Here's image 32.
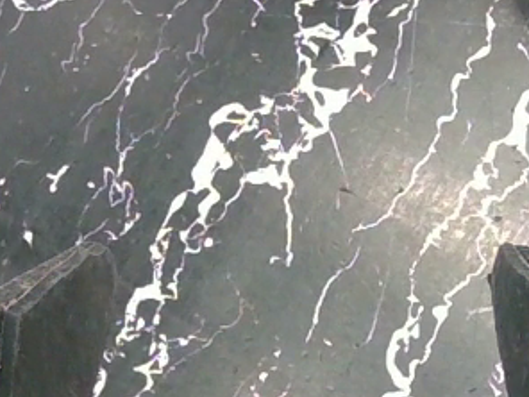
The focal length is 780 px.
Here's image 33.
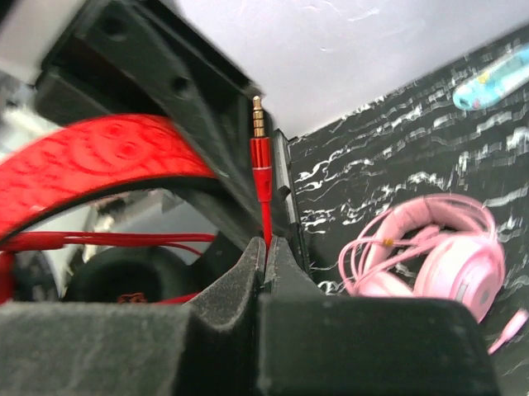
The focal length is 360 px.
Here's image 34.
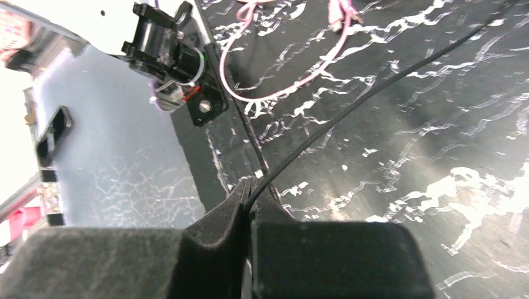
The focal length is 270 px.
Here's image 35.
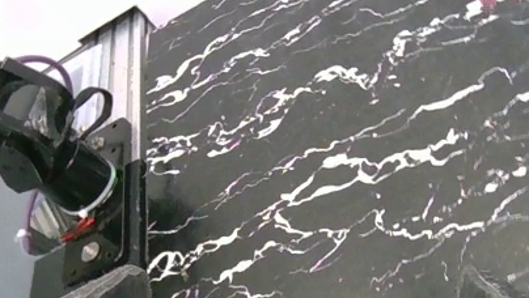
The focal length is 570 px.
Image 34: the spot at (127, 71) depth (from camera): 55.0 centimetres
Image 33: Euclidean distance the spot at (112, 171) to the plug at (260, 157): 5.8 centimetres
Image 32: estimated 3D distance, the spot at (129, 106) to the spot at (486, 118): 19.1 centimetres
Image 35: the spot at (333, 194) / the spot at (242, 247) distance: 8.4 centimetres
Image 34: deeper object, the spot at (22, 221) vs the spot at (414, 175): the spot at (22, 221)
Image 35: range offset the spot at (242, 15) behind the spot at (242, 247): 22.4 centimetres
